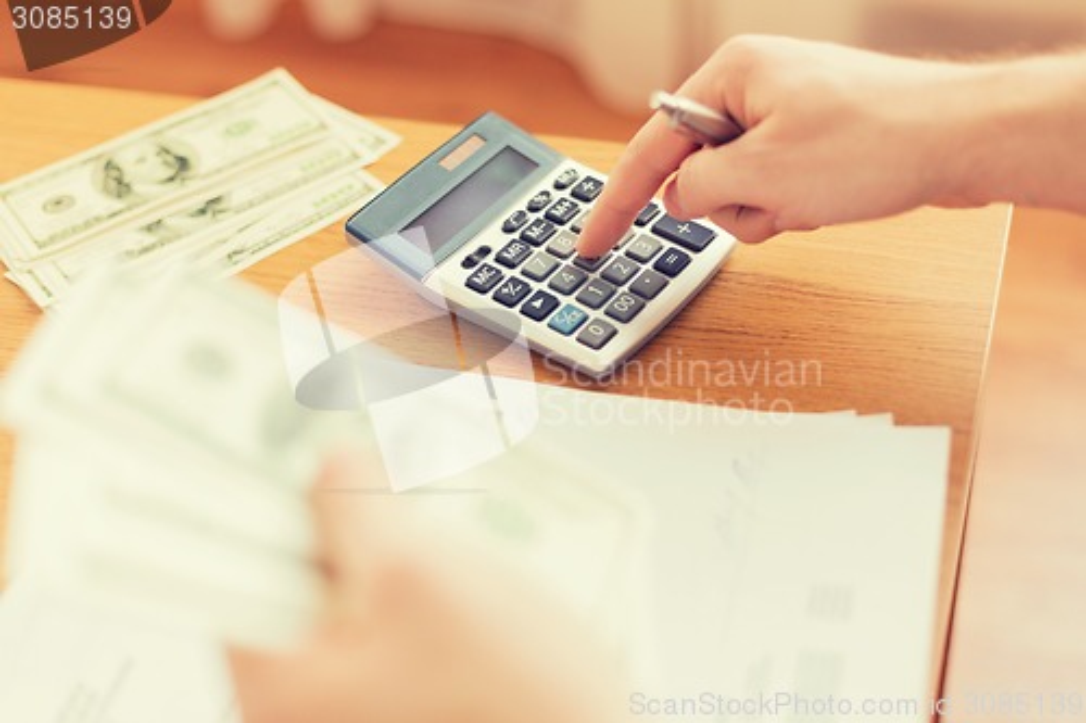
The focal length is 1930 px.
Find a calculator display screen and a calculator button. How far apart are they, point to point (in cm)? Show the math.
Calculator display screen: pixel (472, 196), depth: about 90.9 cm
Calculator button: pixel (685, 233), depth: about 89.4 cm
Gap in the image plane: about 10.1 cm
Depth gap = 90.9 - 89.4 = 1.5 cm
Distance = sqrt(gap in the image plane^2 + depth gap^2) = sqrt(10.1^2 + 1.5^2) = 10.2 cm
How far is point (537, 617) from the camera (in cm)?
67.7
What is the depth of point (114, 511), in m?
0.674
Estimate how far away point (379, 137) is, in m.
0.981
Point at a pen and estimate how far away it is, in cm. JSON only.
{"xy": [696, 120], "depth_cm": 85.7}
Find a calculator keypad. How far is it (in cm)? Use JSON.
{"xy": [581, 278], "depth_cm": 87.4}
